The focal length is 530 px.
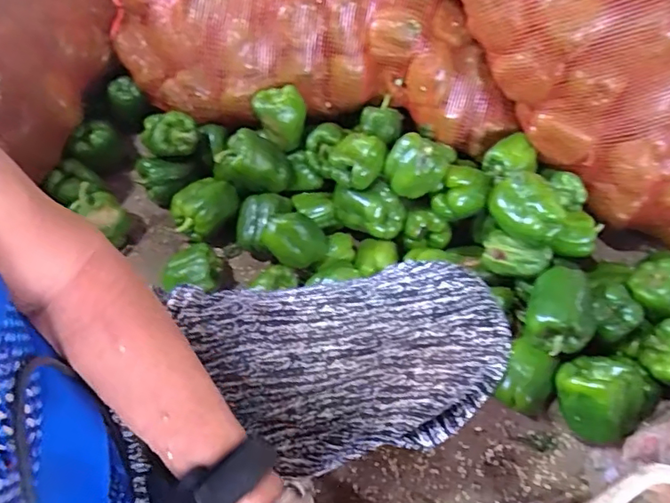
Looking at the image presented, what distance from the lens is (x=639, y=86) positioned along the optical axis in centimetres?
71.5

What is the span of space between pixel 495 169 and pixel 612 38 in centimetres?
24.0

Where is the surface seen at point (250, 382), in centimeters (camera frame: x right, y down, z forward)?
(-6.2, 9.6, 38.7)

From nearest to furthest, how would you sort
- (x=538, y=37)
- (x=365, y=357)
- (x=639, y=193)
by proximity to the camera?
(x=365, y=357)
(x=538, y=37)
(x=639, y=193)

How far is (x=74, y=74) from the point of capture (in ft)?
2.812

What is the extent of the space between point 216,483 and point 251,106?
2.274 feet

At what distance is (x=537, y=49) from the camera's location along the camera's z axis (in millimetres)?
720

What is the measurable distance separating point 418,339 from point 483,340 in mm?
56

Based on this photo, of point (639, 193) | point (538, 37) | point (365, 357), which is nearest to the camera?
point (365, 357)

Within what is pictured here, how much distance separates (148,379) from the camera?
0.310m

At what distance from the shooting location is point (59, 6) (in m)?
0.854

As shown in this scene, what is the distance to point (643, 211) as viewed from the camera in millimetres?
834

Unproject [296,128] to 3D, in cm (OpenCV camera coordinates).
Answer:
(-6.2, -19.8, 85.1)

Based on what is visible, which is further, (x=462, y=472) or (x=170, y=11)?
(x=170, y=11)

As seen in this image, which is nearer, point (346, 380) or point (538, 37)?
point (346, 380)

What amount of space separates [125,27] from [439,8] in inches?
21.74

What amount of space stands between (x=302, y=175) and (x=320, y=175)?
0.033m

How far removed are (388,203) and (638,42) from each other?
0.389 m

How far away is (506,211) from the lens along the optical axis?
777mm

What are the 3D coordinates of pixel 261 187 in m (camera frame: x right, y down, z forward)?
(-0.117, -0.101, 0.842)

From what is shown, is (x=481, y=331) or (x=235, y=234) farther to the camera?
(x=235, y=234)

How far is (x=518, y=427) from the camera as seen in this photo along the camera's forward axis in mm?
770

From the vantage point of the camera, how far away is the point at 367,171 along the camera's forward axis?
0.788 meters
